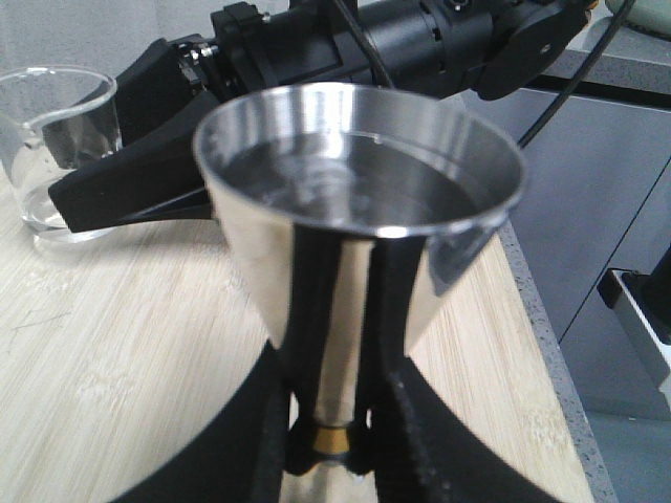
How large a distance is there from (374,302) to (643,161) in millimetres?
851

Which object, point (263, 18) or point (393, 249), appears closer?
point (393, 249)

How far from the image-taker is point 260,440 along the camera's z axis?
7.3 cm

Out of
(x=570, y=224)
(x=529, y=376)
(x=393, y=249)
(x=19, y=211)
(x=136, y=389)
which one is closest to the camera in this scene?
(x=393, y=249)

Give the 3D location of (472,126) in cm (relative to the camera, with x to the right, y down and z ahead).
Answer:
(2.5, -1.9, 9.4)

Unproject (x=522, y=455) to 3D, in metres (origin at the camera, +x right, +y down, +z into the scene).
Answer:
(0.066, 0.080, 0.185)

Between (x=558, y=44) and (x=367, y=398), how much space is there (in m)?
0.250

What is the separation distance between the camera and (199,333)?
0.677 ft

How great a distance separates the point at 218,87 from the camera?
0.236 metres

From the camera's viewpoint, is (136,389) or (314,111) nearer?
(314,111)

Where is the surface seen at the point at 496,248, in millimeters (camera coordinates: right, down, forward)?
(88, 10, 284)

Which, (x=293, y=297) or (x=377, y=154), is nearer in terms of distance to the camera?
(x=293, y=297)

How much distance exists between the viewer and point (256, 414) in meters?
0.080

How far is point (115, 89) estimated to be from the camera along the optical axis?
0.227m

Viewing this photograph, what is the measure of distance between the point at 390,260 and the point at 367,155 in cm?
4.3

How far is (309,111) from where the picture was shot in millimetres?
100

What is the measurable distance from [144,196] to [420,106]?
14.4 centimetres

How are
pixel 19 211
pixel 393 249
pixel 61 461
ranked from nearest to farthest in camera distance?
pixel 393 249 < pixel 61 461 < pixel 19 211

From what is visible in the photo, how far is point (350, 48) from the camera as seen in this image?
22.5 centimetres

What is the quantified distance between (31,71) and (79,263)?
8.7 centimetres

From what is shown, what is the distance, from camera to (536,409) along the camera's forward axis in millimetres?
202

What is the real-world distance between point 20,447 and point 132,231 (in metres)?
0.110

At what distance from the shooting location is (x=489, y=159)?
0.092m
